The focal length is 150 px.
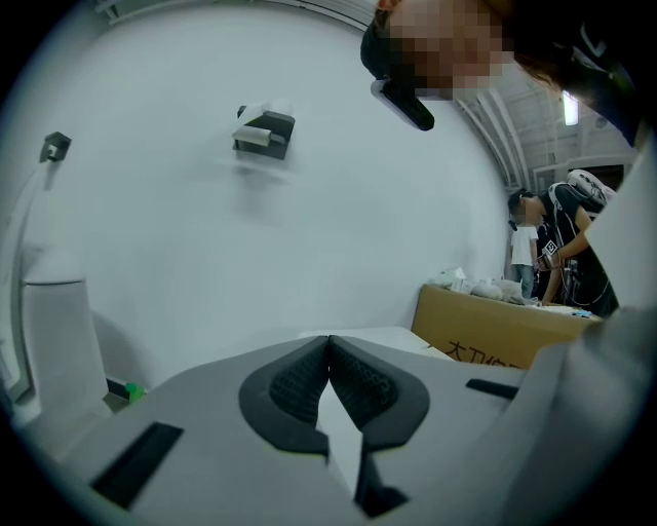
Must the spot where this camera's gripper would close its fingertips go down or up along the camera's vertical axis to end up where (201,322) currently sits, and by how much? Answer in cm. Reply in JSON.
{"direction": "down", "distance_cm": 15.6}

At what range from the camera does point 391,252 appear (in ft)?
2.225

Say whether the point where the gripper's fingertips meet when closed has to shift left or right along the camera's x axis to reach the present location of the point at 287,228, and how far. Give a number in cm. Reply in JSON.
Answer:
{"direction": "left", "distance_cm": 15.4}

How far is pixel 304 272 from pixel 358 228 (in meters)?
0.277

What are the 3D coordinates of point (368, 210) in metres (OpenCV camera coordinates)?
(0.155, -0.214, 0.619)

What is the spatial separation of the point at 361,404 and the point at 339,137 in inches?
30.43

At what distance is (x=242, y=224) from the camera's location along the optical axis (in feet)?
1.501

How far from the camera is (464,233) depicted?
36.92 inches

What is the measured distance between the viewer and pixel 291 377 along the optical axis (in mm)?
62

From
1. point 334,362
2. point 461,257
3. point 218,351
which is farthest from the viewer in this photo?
point 461,257

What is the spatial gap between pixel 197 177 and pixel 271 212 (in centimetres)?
29.2

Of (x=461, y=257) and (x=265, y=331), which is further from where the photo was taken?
(x=461, y=257)

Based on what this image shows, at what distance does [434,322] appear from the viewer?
0.656m

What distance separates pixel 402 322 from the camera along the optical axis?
2.455 feet

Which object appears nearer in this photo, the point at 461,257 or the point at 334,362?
the point at 334,362

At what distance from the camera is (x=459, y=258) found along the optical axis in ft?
3.015

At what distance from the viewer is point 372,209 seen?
0.626 m

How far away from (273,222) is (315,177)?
230mm

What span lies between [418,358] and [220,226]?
0.566 metres

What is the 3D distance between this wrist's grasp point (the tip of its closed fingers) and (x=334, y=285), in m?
0.480

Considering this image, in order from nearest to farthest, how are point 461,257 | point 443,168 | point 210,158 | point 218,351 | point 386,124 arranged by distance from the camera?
point 210,158 → point 218,351 → point 386,124 → point 443,168 → point 461,257

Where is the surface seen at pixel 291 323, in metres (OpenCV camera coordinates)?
(-0.146, 0.228, 0.538)

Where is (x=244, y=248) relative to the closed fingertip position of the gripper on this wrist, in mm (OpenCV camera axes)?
(-288, -96, 356)

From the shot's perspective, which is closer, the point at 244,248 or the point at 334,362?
the point at 334,362

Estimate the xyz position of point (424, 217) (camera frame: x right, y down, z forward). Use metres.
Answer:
(0.509, -0.240, 0.752)

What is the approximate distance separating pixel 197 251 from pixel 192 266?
0.177ft

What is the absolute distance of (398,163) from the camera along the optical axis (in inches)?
26.36
